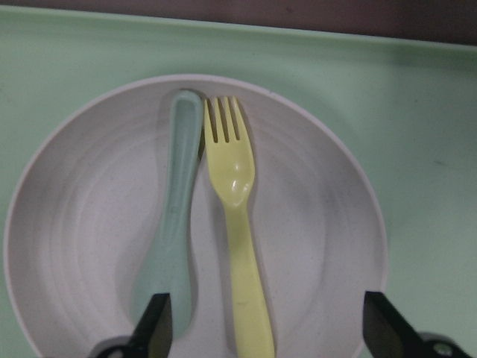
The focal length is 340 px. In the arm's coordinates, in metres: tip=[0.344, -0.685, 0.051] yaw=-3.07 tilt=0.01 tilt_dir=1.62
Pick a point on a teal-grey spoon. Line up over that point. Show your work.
Teal-grey spoon: at (173, 224)
Going straight down, the gripper lands at: (261, 273)
Gap right in the image ≈ -0.050 m
Gap up in the image ≈ 0.030 m
Image right, in the arm's axes = (cos(yaw), sin(yaw)) = (cos(-3.07), sin(-3.07)) = (-0.997, -0.072)
Image up, in the arm's axes = (-sin(yaw), cos(yaw)) = (0.072, -0.997)
Move = gap right × image right + gap up × image up = -0.050 × (-0.997, -0.072) + 0.030 × (0.072, -0.997) = (0.052, -0.026) m
Target = tip + move = (0.344, -0.685) + (0.052, -0.026) = (0.396, -0.711) m
Length of the move = √(0.052² + (-0.026)²) = 0.058 m
Lined up before the move (within 0.02 m)? 0.058 ≥ 0.02, so no
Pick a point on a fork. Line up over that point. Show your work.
Fork: at (240, 224)
Going straight down, the gripper lands at: (261, 273)
Gap right in the image ≈ -0.012 m
Gap up in the image ≈ 0.031 m
Image right, in the arm's axes = (cos(yaw), sin(yaw)) = (cos(-3.07), sin(-3.07)) = (-0.997, -0.072)
Image up, in the arm's axes = (-sin(yaw), cos(yaw)) = (0.072, -0.997)
Move = gap right × image right + gap up × image up = -0.012 × (-0.997, -0.072) + 0.031 × (0.072, -0.997) = (0.014, -0.030) m
Target = tip + move = (0.344, -0.685) + (0.014, -0.030) = (0.358, -0.715) m
Length of the move = √(0.014² + (-0.030)²) = 0.033 m
Lined up before the move (within 0.02 m)? 0.033 ≥ 0.02, so no
